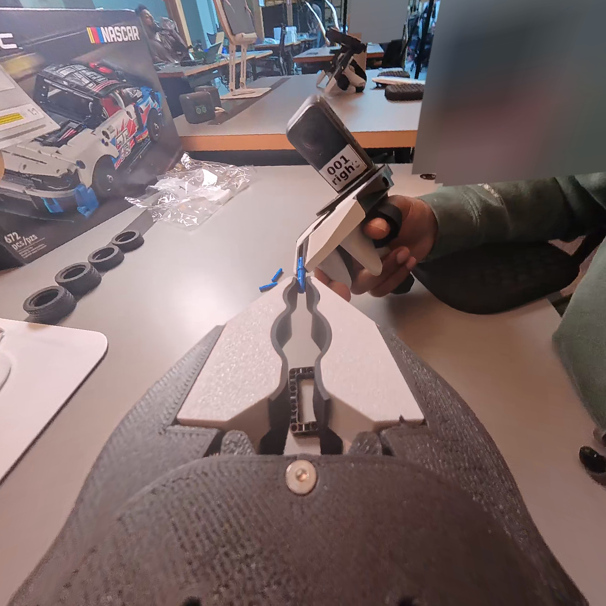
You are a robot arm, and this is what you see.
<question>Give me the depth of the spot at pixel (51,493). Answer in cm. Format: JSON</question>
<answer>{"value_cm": 18.7}</answer>
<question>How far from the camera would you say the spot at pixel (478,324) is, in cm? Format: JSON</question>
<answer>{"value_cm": 26.7}</answer>
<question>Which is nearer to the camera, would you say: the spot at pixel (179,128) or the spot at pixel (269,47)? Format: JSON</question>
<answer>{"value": "spot at pixel (179,128)"}</answer>
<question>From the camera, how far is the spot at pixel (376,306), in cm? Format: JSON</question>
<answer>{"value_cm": 29.2}</answer>
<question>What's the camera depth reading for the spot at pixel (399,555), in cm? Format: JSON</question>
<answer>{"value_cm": 4.1}</answer>
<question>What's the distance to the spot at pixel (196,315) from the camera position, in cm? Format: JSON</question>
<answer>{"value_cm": 29.9}</answer>
